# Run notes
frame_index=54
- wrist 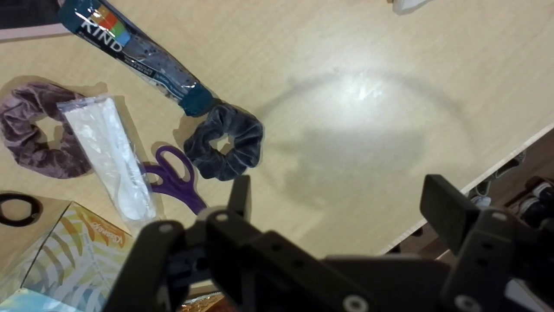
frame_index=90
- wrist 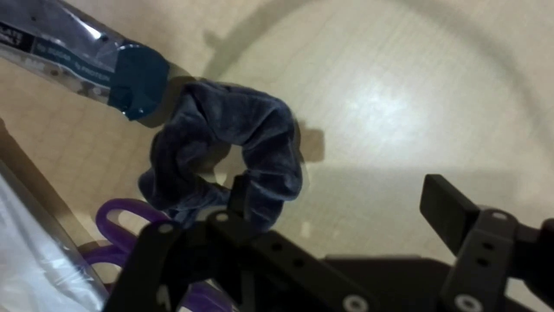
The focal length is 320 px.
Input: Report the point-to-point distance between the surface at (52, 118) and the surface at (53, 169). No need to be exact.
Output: 32 millimetres
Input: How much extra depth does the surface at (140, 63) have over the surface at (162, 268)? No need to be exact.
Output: 88 millimetres
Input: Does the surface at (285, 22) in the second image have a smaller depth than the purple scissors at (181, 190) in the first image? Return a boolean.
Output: true
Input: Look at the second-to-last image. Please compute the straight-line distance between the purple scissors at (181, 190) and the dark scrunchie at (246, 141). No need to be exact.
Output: 112 millimetres
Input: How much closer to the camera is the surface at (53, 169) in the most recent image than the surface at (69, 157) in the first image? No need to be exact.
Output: 171 millimetres
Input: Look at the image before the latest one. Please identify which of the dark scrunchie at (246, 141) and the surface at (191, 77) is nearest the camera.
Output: the surface at (191, 77)
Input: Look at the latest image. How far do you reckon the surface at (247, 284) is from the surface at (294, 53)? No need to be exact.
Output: 152 millimetres
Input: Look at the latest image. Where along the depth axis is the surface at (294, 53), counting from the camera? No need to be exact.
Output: 204 millimetres
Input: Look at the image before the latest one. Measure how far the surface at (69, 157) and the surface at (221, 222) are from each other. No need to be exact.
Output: 338 millimetres
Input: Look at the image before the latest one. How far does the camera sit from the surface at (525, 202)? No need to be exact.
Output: 1708 millimetres
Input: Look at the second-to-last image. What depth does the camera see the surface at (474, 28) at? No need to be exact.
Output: 394 millimetres
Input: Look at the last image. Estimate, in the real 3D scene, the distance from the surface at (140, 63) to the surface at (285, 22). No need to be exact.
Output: 89 millimetres
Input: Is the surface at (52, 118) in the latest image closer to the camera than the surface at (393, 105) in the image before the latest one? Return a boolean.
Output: true
